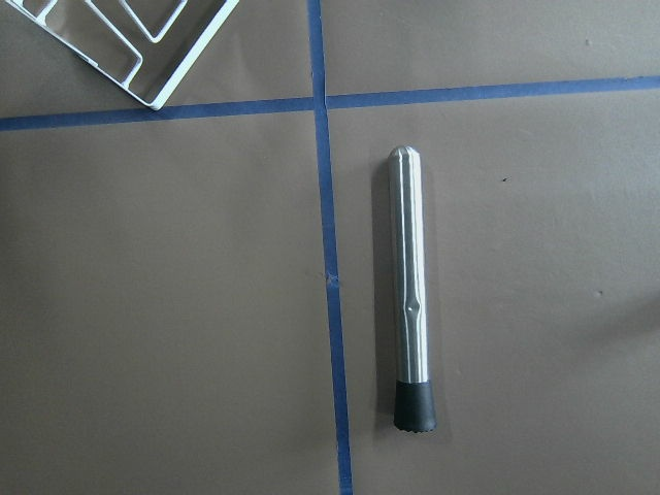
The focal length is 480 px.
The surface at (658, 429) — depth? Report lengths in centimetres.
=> 37.5 centimetres
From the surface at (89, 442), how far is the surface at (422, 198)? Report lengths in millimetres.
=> 316 millimetres
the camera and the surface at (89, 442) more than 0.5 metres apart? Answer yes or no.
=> no
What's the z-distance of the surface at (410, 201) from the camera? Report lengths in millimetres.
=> 352 millimetres
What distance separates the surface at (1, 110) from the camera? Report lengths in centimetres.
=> 35.7 centimetres
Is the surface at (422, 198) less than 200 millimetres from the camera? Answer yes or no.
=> no
